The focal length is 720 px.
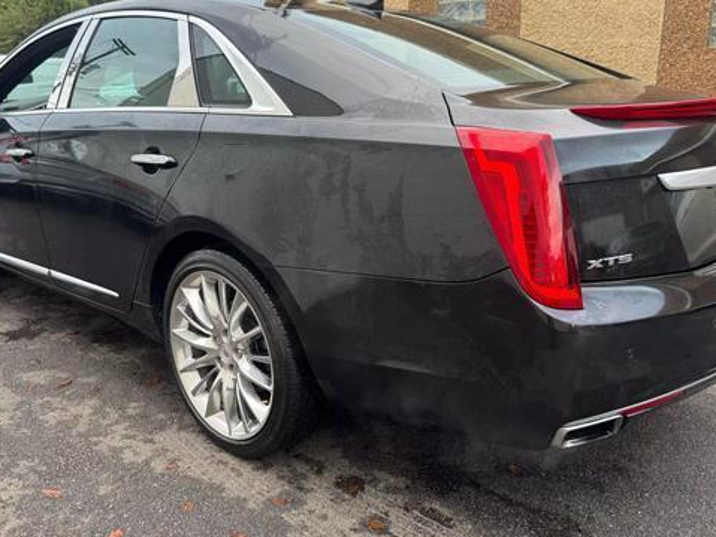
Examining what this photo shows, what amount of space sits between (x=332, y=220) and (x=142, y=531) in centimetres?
114

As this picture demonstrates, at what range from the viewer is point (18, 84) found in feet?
12.3

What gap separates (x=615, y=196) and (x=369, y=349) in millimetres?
793

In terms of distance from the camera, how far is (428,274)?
1.92 metres

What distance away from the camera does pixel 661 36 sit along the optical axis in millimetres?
8259

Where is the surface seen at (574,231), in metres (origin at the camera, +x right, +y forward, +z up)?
(0.55, 1.83, 0.09)

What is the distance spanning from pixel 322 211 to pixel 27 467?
4.86 feet

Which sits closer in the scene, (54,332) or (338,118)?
(338,118)

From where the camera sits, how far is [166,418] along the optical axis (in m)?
2.95

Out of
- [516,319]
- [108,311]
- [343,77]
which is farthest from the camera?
[108,311]

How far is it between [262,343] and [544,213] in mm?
1144

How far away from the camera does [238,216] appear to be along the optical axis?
2.32 metres

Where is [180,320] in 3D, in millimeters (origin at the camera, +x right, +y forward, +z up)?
(-688, 2773, -202)

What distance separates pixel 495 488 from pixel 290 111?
1.41 m

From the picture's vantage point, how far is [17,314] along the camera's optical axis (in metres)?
4.11

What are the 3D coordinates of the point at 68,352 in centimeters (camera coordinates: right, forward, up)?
(-145, 359, -42)

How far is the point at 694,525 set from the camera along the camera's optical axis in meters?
2.24

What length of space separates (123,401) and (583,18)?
7.72m

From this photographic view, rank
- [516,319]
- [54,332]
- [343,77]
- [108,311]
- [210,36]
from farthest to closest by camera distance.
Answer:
1. [54,332]
2. [108,311]
3. [210,36]
4. [343,77]
5. [516,319]

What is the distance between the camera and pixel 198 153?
248 centimetres

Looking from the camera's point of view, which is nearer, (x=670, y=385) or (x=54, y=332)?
(x=670, y=385)

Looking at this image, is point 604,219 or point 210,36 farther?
point 210,36

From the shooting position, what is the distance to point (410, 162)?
1.93 metres
